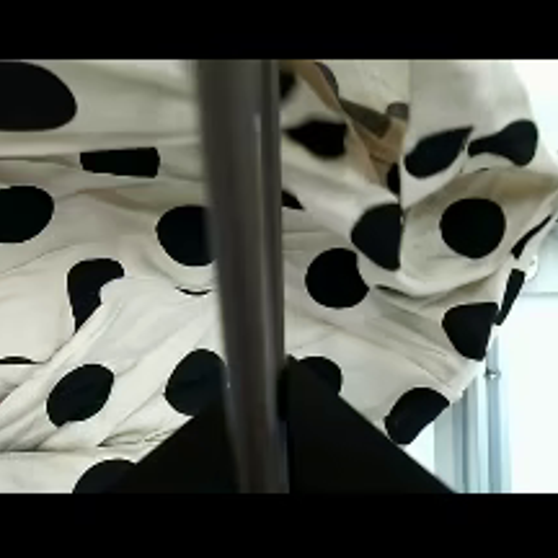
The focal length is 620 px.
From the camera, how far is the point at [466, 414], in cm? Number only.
32
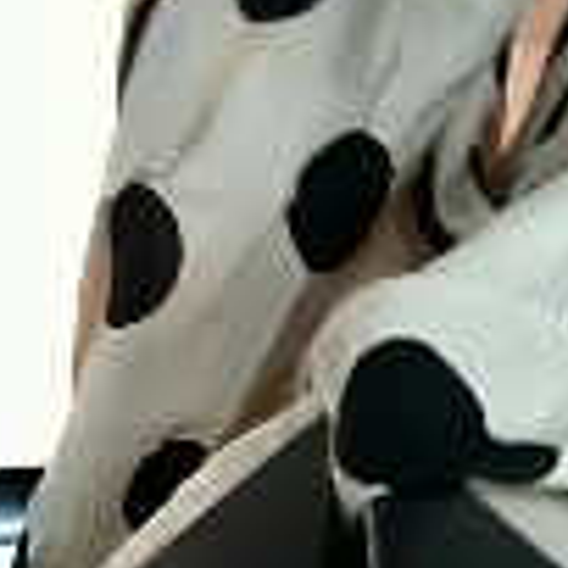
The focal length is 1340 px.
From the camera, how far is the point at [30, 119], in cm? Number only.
26
